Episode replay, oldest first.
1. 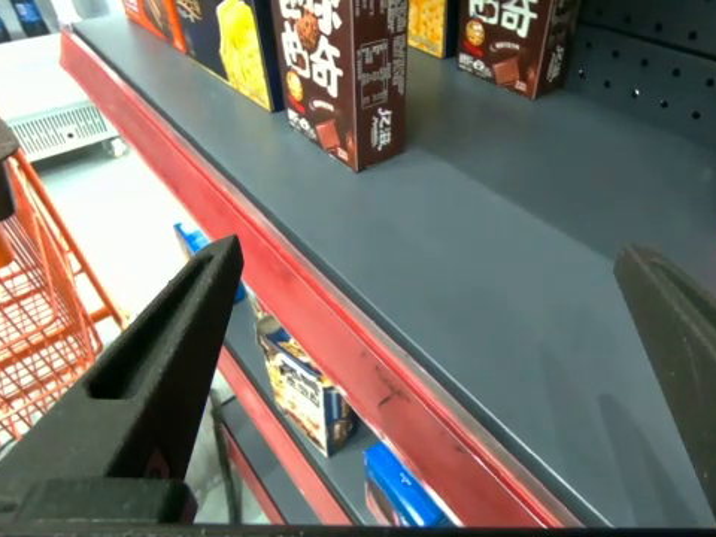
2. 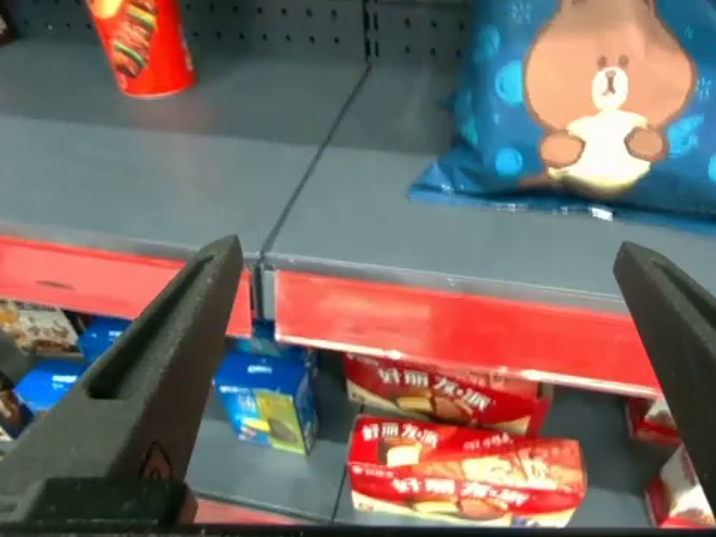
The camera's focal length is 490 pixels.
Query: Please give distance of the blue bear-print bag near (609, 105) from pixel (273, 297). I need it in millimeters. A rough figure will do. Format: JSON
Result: {"answer_mm": 203}
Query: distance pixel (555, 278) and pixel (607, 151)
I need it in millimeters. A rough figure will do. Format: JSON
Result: {"answer_mm": 73}
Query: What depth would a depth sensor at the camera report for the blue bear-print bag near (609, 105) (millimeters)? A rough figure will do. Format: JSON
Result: {"answer_mm": 240}
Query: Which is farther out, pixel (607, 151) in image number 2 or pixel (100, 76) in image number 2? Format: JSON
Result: {"answer": "pixel (100, 76) in image number 2"}
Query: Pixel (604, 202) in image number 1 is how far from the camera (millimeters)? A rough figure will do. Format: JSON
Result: {"answer_mm": 308}
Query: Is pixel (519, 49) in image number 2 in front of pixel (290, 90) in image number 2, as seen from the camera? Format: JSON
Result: {"answer": true}
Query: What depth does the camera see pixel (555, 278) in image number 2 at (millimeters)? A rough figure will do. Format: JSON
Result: {"answer_mm": 251}
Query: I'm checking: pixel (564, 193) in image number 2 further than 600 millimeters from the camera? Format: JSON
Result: {"answer": false}
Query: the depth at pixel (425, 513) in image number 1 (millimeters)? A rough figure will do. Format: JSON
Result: {"answer_mm": 443}
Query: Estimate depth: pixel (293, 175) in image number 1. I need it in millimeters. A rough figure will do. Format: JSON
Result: {"answer_mm": 346}
